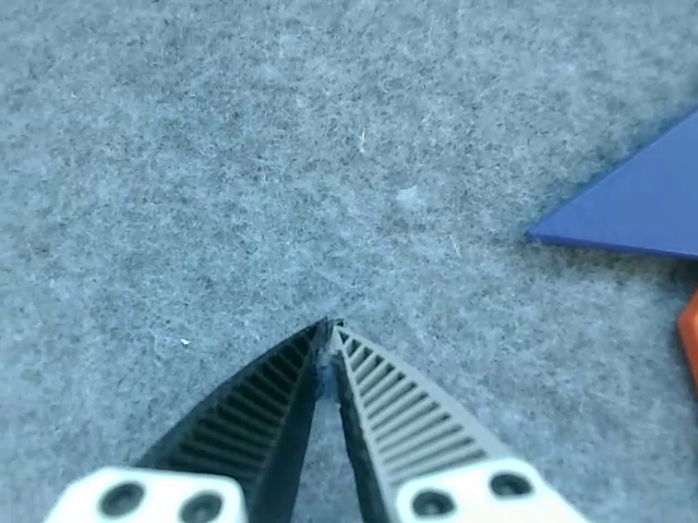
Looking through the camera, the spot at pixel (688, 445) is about 0.122 m away.
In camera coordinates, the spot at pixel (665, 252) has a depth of 0.122 m.
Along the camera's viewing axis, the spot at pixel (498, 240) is 0.137 m out.
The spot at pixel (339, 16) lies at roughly 0.155 m from the camera.
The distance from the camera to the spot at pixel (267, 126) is 0.154 m.
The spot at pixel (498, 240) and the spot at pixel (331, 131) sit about 0.059 m from each other.
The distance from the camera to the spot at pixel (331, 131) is 0.149 m.
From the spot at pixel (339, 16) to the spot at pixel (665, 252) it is 0.115 m.
